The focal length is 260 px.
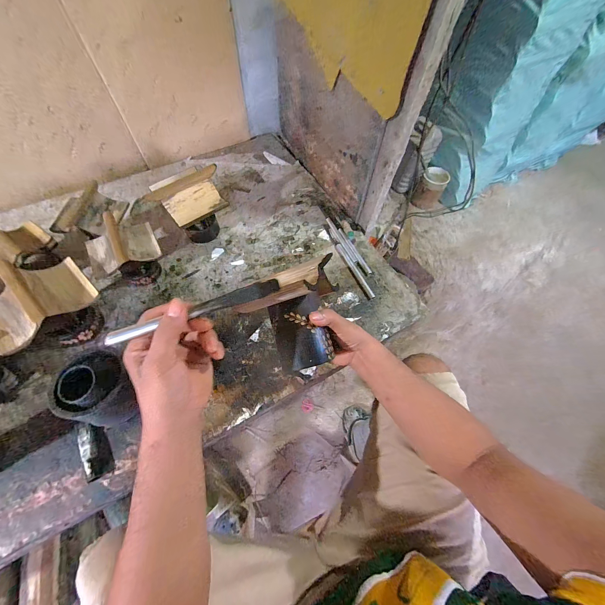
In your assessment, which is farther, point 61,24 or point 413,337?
point 413,337

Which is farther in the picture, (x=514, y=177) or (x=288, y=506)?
(x=514, y=177)

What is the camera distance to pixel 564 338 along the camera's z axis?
3.121 feet

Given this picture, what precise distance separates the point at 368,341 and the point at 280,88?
0.751 meters

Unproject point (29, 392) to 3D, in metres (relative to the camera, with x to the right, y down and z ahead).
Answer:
(-0.487, 0.161, 0.457)

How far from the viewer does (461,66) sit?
0.732 meters

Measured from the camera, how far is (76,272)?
456mm

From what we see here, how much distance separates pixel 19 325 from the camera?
0.413 m

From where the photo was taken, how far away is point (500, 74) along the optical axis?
26.77 inches

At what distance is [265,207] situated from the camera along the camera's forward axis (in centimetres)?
67.6

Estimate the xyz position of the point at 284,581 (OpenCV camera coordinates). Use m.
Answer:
(-0.027, 0.427, 0.393)

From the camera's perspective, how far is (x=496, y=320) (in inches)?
37.94

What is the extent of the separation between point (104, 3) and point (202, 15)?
0.608ft

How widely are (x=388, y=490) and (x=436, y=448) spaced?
0.422 feet

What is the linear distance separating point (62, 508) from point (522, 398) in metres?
1.337

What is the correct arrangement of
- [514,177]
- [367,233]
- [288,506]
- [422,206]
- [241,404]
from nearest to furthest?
1. [241,404]
2. [367,233]
3. [288,506]
4. [422,206]
5. [514,177]

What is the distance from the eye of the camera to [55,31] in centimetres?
48.4

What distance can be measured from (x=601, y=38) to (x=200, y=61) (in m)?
1.034

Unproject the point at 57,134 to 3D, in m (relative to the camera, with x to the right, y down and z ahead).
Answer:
(-0.564, -0.386, 0.590)

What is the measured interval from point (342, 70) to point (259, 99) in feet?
1.154

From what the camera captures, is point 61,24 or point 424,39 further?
point 61,24

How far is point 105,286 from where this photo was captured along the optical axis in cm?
56.3

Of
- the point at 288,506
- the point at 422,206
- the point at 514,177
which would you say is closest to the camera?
the point at 288,506
